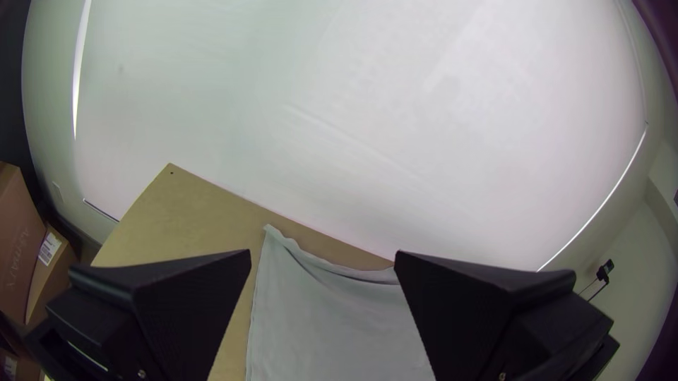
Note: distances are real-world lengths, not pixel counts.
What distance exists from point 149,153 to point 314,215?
432mm

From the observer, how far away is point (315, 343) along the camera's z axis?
0.367 metres

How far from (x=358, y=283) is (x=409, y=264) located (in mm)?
463

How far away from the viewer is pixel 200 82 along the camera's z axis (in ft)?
1.244

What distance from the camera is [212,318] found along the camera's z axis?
68 mm

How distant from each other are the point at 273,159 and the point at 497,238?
0.689 m

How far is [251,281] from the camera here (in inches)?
15.62

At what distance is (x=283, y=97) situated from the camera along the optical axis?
15.75 inches

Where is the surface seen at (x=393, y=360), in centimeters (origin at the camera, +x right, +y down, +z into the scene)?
(13.8, 33.3, 38.8)

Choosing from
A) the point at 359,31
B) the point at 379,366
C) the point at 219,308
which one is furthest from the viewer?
the point at 379,366

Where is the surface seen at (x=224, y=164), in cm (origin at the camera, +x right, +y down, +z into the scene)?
(-21.0, -6.3, 48.6)

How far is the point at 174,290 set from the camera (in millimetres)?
51

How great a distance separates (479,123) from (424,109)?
13.3cm

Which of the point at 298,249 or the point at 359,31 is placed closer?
the point at 359,31

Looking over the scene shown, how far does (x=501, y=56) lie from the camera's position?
1.029 feet

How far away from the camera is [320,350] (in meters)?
0.361

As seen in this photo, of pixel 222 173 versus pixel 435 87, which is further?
pixel 222 173

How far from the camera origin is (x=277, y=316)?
1.230 feet

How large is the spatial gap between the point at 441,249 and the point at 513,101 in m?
0.446

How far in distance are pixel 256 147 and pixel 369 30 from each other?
0.989ft

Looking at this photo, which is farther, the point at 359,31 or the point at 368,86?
the point at 368,86

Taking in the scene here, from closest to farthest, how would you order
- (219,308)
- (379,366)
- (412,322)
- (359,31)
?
(219,308)
(359,31)
(379,366)
(412,322)

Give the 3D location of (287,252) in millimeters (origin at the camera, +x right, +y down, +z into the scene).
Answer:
(-74, 120, 486)
